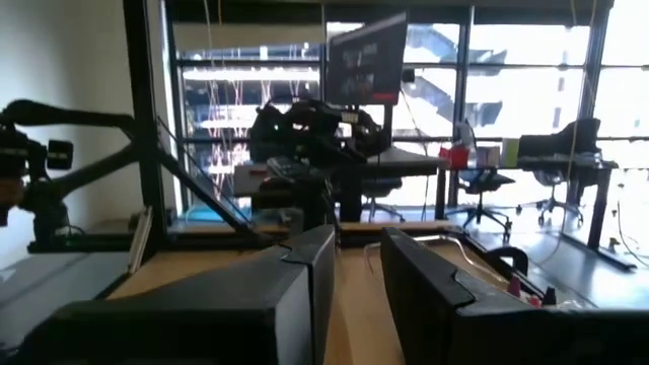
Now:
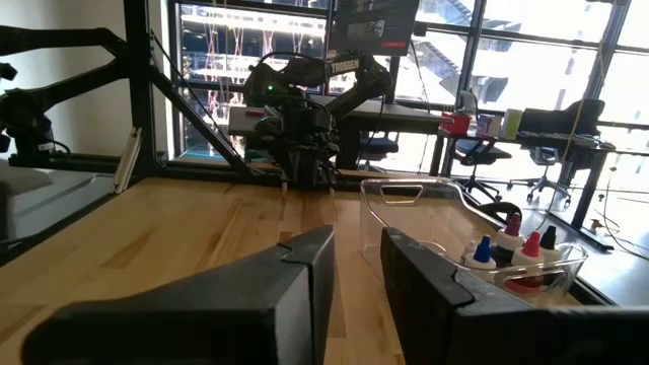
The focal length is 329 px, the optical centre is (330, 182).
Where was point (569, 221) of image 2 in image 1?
[585, 241]
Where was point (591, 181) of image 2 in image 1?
[601, 198]
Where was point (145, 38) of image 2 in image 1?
[153, 124]
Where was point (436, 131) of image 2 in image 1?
[435, 172]
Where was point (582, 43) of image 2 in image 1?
[568, 66]
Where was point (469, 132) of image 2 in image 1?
[469, 163]
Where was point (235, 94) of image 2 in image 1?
[238, 144]
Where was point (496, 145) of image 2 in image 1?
[498, 172]
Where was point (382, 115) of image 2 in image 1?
[380, 164]
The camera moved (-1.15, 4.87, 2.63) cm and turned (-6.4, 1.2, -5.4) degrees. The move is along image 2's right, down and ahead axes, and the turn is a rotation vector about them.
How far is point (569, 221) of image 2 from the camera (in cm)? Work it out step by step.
Match in image 1: (585, 241)
Lens distortion: small
Without the rotation = (585, 241) rotated by (6.4, -1.2, 5.4) degrees = (565, 226)
Disparity in y = 226 - 221 = 5 px, too small to triangulate
Depth by eye ≈ 291.2 cm
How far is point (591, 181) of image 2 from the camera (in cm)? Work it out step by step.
Match in image 1: (601, 198)
Lens distortion: small
Without the rotation = (601, 198) rotated by (6.4, -1.2, 5.4) degrees = (588, 186)
Disparity in y = 186 - 181 = 5 px, too small to triangulate
Depth by eye ≈ 270.1 cm
